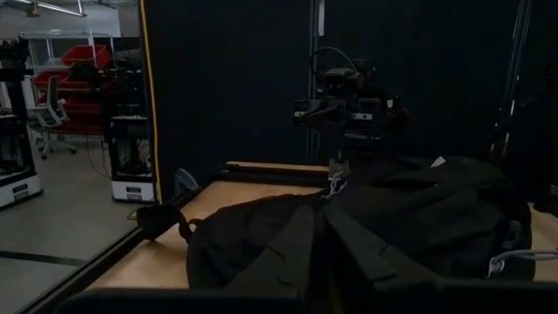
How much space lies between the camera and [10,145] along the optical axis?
10.215 ft

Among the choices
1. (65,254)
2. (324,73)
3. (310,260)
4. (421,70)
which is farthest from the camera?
(65,254)

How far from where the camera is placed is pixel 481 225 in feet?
0.985

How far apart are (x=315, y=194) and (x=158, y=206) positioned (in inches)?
12.53

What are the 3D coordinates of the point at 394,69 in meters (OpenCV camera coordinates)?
(0.479, -0.361, 1.316)

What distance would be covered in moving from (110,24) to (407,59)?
493.0cm

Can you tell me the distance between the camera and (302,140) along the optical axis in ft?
4.627

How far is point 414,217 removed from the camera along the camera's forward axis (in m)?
0.311

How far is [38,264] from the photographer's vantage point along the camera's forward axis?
2023 millimetres

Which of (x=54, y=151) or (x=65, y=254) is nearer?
(x=65, y=254)

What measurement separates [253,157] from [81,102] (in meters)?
4.209

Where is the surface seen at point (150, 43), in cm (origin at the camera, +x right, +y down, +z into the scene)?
(-61.9, -54.3, 152.8)

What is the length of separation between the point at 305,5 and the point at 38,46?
5316 millimetres

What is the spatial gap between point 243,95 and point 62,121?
4.395 m

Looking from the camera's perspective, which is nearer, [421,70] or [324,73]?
[324,73]

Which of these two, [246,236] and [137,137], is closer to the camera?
[246,236]

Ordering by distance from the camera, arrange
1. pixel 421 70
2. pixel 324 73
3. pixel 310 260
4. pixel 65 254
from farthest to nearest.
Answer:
pixel 65 254
pixel 421 70
pixel 324 73
pixel 310 260

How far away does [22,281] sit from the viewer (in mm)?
1856

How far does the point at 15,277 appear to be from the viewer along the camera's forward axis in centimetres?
188.8

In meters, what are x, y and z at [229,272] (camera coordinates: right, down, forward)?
(-0.057, 0.133, 0.361)

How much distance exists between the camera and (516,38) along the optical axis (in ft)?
3.886

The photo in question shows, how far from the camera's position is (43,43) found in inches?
191.71

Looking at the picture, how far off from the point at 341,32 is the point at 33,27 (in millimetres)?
5690
